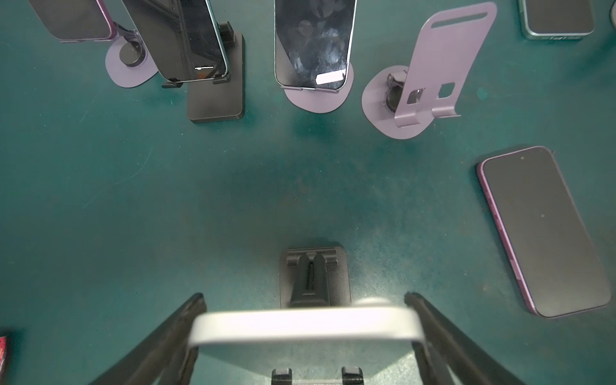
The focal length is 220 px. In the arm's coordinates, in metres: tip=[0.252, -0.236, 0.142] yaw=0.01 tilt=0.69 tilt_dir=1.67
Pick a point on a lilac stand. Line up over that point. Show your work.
Lilac stand: pixel (319, 100)
Spot straight below the gripper: (302, 309)
Offset right in the picture ~ 0.013 m
Offset up in the picture ~ 0.179 m
Picture right, in the arm's axes = (cos(yaw), sin(yaw)) = (cos(0.01), sin(0.01)) = (1.000, 0.010)
Picture up, in the arm's axes = (-sin(yaw), cos(yaw)) = (-0.010, 1.000)
Move = offset right * picture right + offset up * picture up = 0.013 * (1.000, 0.010) + 0.179 * (-0.010, 1.000) = (0.011, 0.179) m
Goal = tip + move = (0.252, -0.236) + (0.011, 0.179) = (0.263, -0.057) m
Length of the move = sqrt(0.011**2 + 0.179**2) = 0.179 m
Lined up already (within 0.02 m)? 0.179 >= 0.02, so no
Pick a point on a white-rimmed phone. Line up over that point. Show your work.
White-rimmed phone: pixel (176, 26)
Spot straight below the gripper: (302, 309)
Offset right in the picture ~ -0.114 m
Offset up in the picture ~ 0.201 m
Picture right, in the arm's axes = (cos(yaw), sin(yaw)) = (cos(0.01), sin(0.01)) = (1.000, 0.010)
Picture up, in the arm's axes = (-sin(yaw), cos(yaw)) = (-0.010, 1.000)
Move = offset right * picture right + offset up * picture up = -0.114 * (1.000, 0.010) + 0.201 * (-0.010, 1.000) = (-0.116, 0.200) m
Goal = tip + move = (0.252, -0.236) + (-0.116, 0.200) = (0.136, -0.036) m
Length of the move = sqrt((-0.116)**2 + 0.200**2) = 0.231 m
Lined up already (within 0.02 m)? 0.231 >= 0.02, so no
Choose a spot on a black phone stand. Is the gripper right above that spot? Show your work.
Black phone stand: pixel (215, 103)
Spot straight below the gripper: (302, 309)
Offset right in the picture ~ -0.115 m
Offset up in the picture ~ 0.180 m
Picture right, in the arm's axes = (cos(yaw), sin(yaw)) = (cos(0.01), sin(0.01)) = (1.000, 0.010)
Picture up, in the arm's axes = (-sin(yaw), cos(yaw)) = (-0.010, 1.000)
Move = offset right * picture right + offset up * picture up = -0.115 * (1.000, 0.010) + 0.180 * (-0.010, 1.000) = (-0.117, 0.179) m
Goal = tip + move = (0.252, -0.236) + (-0.117, 0.179) = (0.135, -0.057) m
Length of the move = sqrt((-0.117)**2 + 0.179**2) = 0.214 m
Lined up (within 0.02 m)? 0.214 >= 0.02, so no
